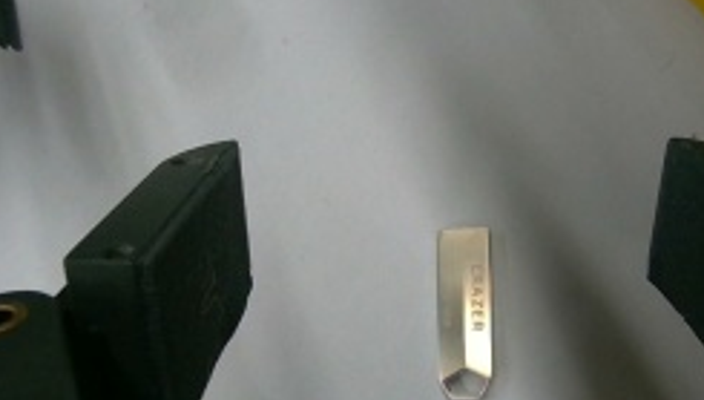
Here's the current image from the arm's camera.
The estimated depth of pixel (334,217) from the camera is sixteen centimetres.
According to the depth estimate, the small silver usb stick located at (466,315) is fourteen centimetres from the camera.
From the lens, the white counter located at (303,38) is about eighteen centimetres away.
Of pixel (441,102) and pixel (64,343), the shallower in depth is pixel (64,343).
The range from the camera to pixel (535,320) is thirteen centimetres.
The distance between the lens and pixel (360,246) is fifteen centimetres.
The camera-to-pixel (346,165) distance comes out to sixteen centimetres.
